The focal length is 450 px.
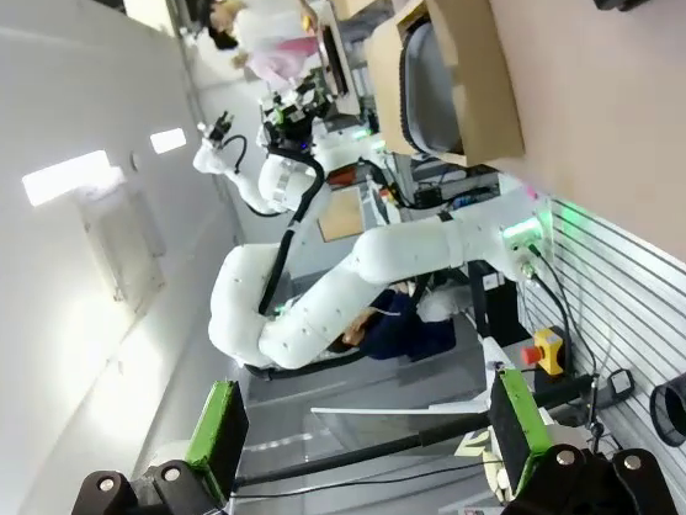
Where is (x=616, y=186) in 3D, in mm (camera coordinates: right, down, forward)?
(266, -71, 378)

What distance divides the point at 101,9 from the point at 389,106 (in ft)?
11.119

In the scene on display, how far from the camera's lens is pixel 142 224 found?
9.940 feet

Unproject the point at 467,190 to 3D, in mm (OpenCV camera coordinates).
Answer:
(717, -390, 2507)

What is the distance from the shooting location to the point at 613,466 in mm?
83

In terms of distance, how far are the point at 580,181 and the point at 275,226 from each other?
497.0 centimetres

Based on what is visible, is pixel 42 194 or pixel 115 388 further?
pixel 115 388

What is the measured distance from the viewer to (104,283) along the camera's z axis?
2.389 meters

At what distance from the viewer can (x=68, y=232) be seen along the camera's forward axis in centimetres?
215.0

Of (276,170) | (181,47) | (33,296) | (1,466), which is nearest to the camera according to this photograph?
(276,170)

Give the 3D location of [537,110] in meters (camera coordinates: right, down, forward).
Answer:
(0.235, -0.179, 0.488)

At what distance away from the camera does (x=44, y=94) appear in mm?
2095

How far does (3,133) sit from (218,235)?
2.883 metres

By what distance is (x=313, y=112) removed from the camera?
979mm

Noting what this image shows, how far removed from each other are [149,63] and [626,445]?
4.468 m

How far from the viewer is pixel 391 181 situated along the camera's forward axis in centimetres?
264.0

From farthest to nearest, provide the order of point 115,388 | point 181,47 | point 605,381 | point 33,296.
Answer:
point 181,47 > point 115,388 > point 33,296 > point 605,381

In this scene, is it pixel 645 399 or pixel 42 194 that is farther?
pixel 42 194

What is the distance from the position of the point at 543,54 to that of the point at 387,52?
0.374 metres

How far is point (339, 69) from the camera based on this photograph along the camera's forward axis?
2.310 m

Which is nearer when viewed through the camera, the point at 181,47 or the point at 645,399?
the point at 645,399

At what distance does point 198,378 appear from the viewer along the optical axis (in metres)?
3.249

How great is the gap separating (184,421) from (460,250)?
2.617m
